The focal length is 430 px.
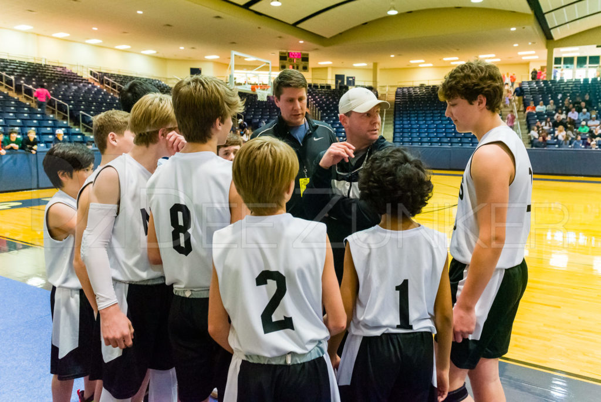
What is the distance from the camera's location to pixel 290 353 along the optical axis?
1344 millimetres

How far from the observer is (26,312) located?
3.54m

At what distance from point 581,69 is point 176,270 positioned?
31117mm

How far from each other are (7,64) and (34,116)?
6064 millimetres

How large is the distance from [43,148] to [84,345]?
1077 cm

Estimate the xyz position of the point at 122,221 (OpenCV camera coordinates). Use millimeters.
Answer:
(-697, 82, 1684)

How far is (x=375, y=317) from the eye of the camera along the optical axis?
4.91 ft

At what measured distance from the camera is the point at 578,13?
57.6ft

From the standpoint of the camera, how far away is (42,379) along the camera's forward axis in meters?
2.58

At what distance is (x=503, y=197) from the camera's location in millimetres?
1579

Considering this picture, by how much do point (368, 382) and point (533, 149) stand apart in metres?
14.4

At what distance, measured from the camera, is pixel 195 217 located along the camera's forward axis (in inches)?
61.9

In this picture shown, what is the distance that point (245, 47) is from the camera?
69.3ft

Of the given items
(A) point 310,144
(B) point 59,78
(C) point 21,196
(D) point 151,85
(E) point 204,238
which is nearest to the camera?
(E) point 204,238

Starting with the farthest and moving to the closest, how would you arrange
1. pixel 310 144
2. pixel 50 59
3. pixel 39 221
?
1. pixel 50 59
2. pixel 39 221
3. pixel 310 144

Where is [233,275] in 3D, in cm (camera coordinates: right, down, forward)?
(-21, 23, 133)

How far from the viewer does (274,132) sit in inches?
115

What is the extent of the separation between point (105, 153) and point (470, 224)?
5.32 feet

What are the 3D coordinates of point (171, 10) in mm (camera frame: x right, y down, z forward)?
(-4256, -6292, 14219)

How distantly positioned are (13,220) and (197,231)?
7.11 m

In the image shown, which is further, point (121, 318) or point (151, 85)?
point (151, 85)

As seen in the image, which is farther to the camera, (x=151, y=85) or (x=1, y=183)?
(x=1, y=183)

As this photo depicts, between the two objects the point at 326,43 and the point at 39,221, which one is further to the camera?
the point at 326,43
